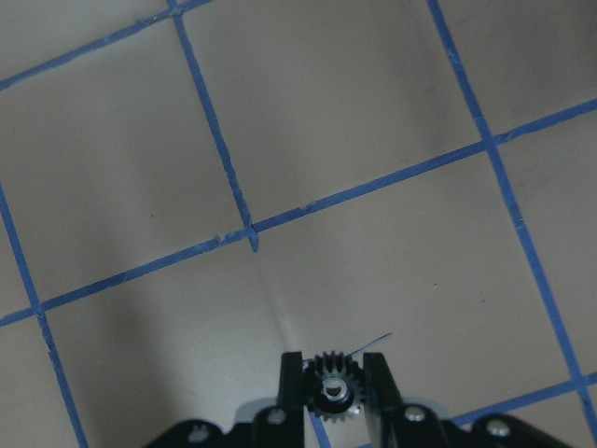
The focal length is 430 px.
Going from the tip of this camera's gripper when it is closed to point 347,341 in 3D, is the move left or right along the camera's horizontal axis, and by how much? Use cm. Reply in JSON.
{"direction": "right", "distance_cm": 3.4}

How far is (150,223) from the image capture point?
44.6 cm

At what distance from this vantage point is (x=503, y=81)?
41.5 cm

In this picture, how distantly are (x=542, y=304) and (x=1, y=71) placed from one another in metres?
0.604

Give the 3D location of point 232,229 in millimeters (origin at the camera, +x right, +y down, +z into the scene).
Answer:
(-68, 5, 438)

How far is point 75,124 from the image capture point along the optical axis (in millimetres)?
455

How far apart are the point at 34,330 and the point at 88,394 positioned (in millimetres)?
88

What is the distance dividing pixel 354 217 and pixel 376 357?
281 mm

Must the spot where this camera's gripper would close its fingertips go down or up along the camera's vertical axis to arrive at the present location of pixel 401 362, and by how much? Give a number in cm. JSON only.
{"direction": "down", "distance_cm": 7.6}

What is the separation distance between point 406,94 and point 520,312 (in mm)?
235

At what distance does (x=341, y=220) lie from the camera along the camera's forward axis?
1.403 ft

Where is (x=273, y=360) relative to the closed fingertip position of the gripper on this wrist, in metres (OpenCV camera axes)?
(-0.038, 0.078, 0.272)

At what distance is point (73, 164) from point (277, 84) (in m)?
0.230

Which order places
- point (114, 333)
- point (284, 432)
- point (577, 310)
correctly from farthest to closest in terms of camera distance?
point (114, 333), point (577, 310), point (284, 432)

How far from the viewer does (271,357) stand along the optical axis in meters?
0.432

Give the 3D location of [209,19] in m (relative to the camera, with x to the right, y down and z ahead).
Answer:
(-0.093, -0.209, 0.443)

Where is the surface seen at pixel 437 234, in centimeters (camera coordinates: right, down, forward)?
(13.3, 1.0, 41.9)

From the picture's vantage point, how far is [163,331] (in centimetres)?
44.3

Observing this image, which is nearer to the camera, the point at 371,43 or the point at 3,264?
the point at 371,43

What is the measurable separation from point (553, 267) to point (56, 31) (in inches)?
21.96

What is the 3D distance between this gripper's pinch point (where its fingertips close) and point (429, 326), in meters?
0.285

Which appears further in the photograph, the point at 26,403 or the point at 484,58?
the point at 26,403

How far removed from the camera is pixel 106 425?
0.448 metres

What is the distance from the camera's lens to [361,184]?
16.79 inches

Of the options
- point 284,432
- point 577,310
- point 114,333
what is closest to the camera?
point 284,432

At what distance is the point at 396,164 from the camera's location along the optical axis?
423mm
